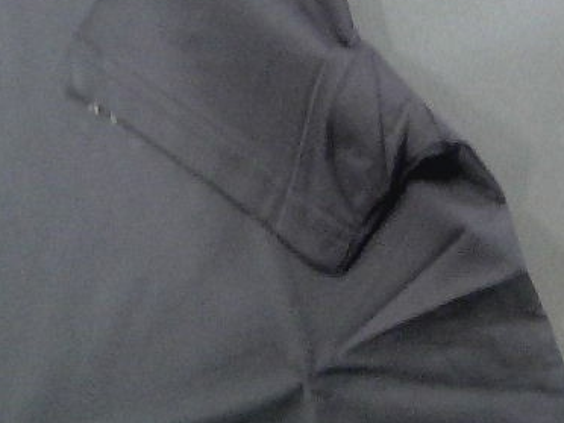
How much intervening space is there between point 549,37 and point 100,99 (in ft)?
0.69

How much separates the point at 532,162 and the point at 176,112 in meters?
0.16

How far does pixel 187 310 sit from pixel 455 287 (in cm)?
12.5

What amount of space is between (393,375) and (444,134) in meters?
0.10

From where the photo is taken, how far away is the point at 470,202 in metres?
0.28

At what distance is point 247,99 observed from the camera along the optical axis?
1.047 ft

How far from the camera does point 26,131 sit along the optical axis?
36.7 centimetres

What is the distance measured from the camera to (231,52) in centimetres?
32.2

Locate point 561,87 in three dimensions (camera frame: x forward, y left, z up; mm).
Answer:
(266, -110, 49)

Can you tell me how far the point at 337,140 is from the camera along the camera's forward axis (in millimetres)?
303

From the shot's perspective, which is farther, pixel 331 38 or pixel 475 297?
pixel 331 38

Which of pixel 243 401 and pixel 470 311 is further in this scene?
pixel 243 401

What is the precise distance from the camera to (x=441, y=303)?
0.931 ft

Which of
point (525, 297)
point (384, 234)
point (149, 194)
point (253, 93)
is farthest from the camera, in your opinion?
point (149, 194)

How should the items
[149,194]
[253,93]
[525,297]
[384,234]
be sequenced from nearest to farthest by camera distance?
[525,297]
[384,234]
[253,93]
[149,194]

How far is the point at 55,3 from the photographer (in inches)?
14.17

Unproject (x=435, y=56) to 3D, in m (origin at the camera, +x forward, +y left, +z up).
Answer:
(0.286, -0.064, 0.065)

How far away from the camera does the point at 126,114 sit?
1.127 ft

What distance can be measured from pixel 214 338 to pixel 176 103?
11.0 cm

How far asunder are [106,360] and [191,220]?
0.265 feet

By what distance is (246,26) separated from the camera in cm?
31.9

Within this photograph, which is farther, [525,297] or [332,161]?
[332,161]

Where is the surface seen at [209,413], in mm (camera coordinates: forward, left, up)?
(327, 32, -92)
